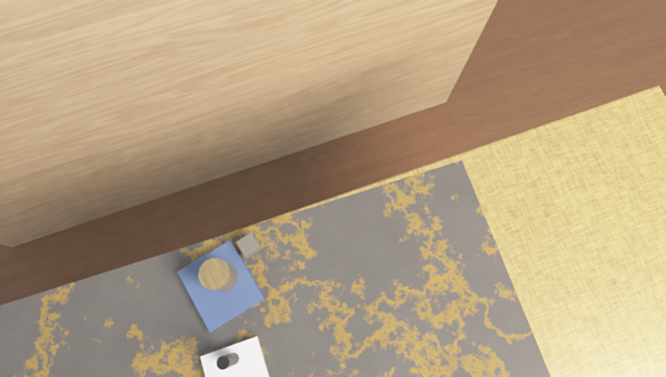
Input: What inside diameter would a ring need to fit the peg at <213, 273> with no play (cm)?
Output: ~3 cm
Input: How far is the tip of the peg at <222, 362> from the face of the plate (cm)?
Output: ~5 cm
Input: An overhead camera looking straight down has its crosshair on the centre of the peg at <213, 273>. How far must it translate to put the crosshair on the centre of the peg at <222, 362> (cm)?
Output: ~9 cm
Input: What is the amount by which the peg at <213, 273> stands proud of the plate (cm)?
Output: ~5 cm
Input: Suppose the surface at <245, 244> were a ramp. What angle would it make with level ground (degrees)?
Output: ~0°
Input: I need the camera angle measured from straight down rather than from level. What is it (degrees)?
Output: ~15°
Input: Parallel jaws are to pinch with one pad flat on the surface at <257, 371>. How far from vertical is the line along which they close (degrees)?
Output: ~0°
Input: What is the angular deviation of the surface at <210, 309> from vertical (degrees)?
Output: ~90°
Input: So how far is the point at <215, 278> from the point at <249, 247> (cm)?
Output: ~6 cm
